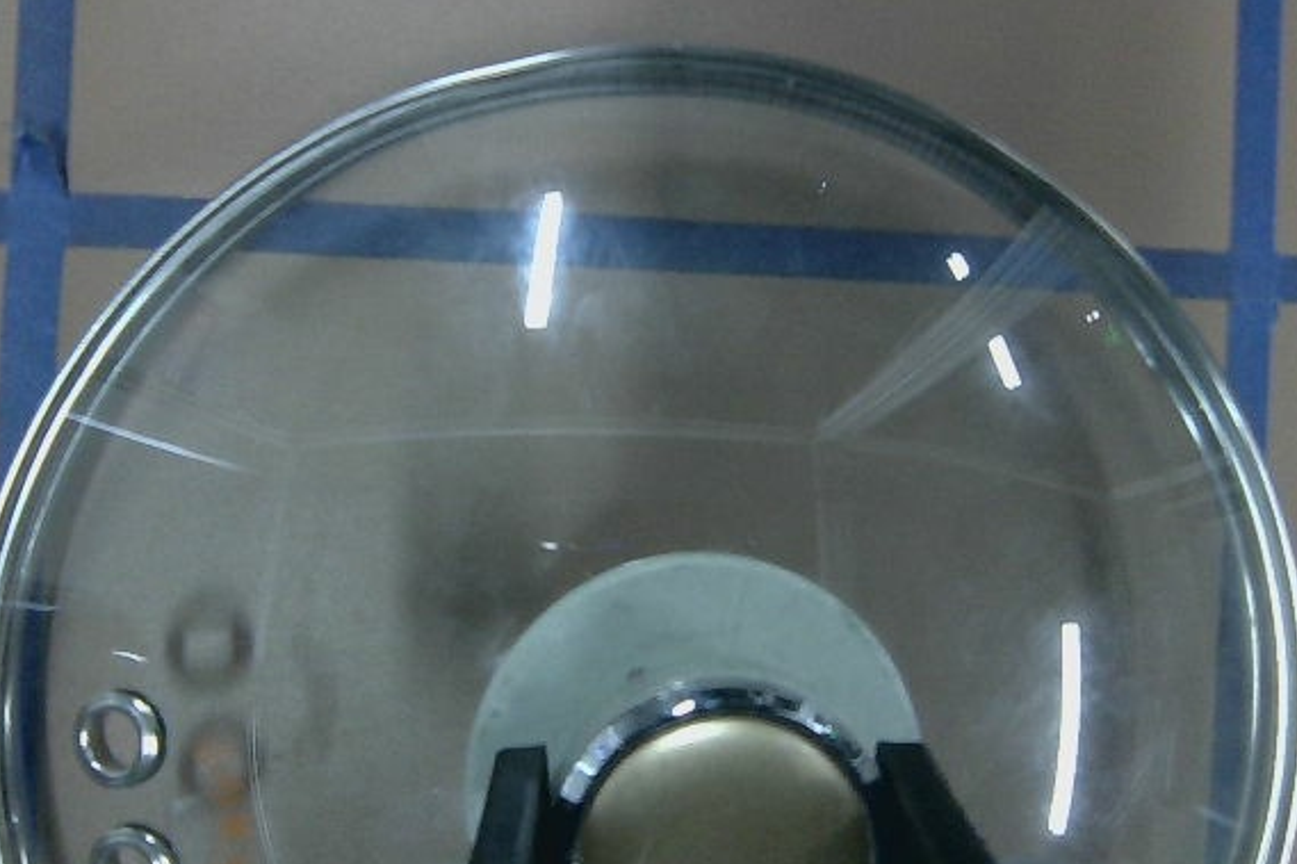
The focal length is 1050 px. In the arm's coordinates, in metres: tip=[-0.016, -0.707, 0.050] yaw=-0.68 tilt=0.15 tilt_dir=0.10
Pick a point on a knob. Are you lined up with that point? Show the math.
Knob: at (723, 824)
Spot straight below the gripper: (707, 808)
Offset right in the picture ≈ -0.003 m
Offset up in the picture ≈ 0.007 m
Picture right, in the arm's axes = (cos(yaw), sin(yaw)) = (cos(-0.68), sin(-0.68)) = (0.778, -0.629)
Picture up, in the arm's axes = (-sin(yaw), cos(yaw)) = (0.629, 0.778)
Move = offset right · picture right + offset up · picture up = -0.003 · (0.778, -0.629) + 0.007 · (0.629, 0.778) = (0.002, 0.007) m
Goal = tip + move = (-0.016, -0.707) + (0.002, 0.007) = (-0.014, -0.700) m
Length of the move = √(0.002² + 0.007²) = 0.007 m
Lined up (within 0.02 m)? 0.007 < 0.02, so yes
